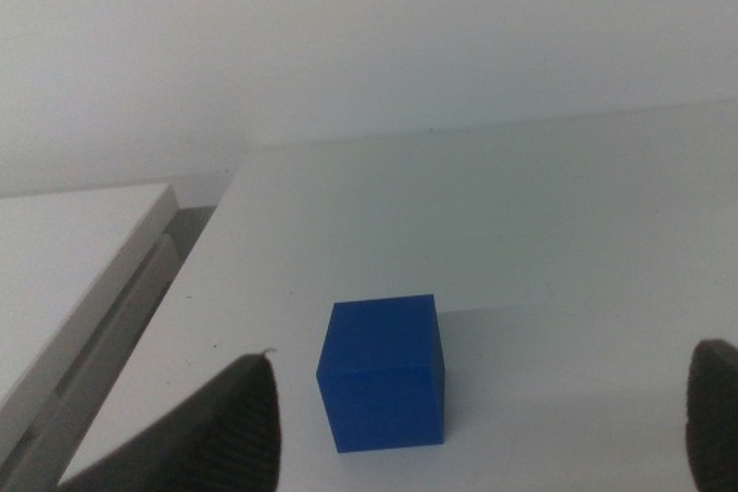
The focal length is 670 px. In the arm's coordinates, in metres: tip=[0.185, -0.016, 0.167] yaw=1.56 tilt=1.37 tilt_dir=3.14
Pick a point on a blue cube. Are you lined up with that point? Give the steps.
Blue cube: pixel (382, 370)
Where the gripper would land if lowered straight down: below the image
Error right in the image ≈ -0.043 m
Error up in the image ≈ 0.125 m
Image right, in the arm's axes = (cos(yaw), sin(yaw)) = (cos(1.56), sin(1.56)) = (0.011, 1.000)
Image up, in the arm's axes = (-sin(yaw), cos(yaw)) = (-1.000, 0.011)
Move = error right × image right + error up × image up = -0.043 × (0.011, 1.000) + 0.125 × (-1.000, 0.011) = (-0.125, -0.042) m
Goal = tip + move = (0.185, -0.016) + (-0.125, -0.042) = (0.060, -0.058) m
Length of the move = √((-0.125)² + (-0.042)²) = 0.132 m
Lined up (within 0.02 m)? 0.132 ≥ 0.02, so no
